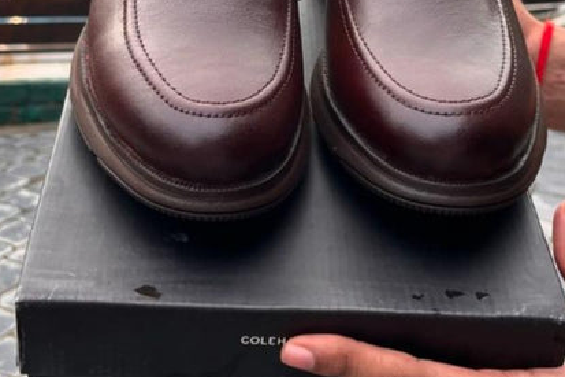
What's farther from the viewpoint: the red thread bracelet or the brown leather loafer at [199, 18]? The red thread bracelet.
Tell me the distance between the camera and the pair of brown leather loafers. 584 mm.
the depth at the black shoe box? 535 mm.
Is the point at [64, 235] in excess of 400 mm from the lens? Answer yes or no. Yes.
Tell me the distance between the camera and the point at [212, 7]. 585 mm.
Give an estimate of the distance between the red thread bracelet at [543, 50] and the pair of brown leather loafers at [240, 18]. 319 mm.
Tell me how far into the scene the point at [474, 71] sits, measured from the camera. 561 mm.
